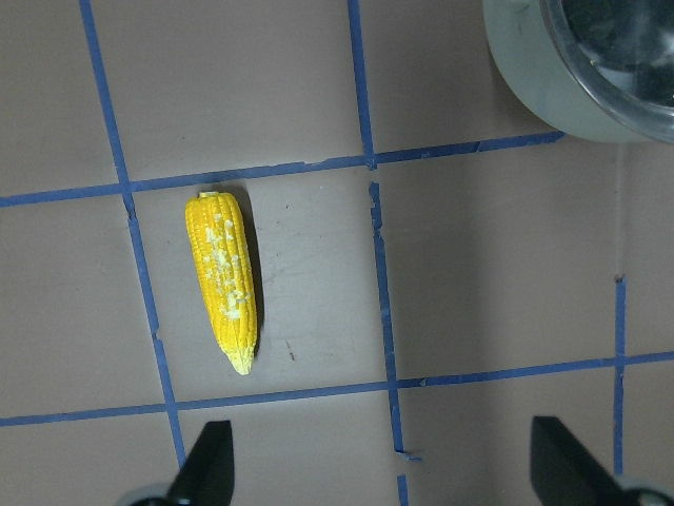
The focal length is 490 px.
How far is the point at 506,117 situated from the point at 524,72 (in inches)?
3.99

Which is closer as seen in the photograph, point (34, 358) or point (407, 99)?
point (407, 99)

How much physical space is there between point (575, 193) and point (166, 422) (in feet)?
1.587

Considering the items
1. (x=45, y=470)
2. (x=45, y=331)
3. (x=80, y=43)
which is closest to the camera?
(x=80, y=43)

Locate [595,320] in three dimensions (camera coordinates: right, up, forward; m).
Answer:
(0.262, -0.068, 0.500)

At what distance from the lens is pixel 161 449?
540 mm

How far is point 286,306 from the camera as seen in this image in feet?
1.639

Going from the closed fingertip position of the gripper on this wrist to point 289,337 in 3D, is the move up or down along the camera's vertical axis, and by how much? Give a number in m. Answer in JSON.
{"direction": "down", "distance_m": 0.029}

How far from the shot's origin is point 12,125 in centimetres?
45.8

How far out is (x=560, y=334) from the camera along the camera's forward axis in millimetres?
504

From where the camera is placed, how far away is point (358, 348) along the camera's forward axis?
0.509 metres

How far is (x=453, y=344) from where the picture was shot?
507mm

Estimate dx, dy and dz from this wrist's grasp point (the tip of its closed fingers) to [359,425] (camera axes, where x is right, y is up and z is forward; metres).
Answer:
(0.009, -0.127, 0.370)

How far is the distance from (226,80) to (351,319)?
260 mm

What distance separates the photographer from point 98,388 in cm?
52.3

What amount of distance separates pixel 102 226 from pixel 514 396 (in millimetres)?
458

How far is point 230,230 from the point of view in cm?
43.7

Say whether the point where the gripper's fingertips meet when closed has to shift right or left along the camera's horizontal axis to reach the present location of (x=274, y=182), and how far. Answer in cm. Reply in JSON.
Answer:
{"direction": "left", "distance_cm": 7.5}

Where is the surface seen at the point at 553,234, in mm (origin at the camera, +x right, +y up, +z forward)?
(209, 20, 479)

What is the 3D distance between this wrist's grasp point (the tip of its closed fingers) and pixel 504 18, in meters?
0.313

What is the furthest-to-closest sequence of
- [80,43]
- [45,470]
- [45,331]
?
[45,470], [45,331], [80,43]

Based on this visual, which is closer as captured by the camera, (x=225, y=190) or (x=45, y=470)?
(x=225, y=190)

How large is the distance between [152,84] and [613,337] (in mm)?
518

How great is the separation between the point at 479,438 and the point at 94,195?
0.471m

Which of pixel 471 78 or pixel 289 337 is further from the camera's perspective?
pixel 289 337

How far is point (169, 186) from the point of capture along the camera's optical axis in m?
0.471

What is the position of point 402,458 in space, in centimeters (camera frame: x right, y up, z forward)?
(7.0, -22.4, 53.9)
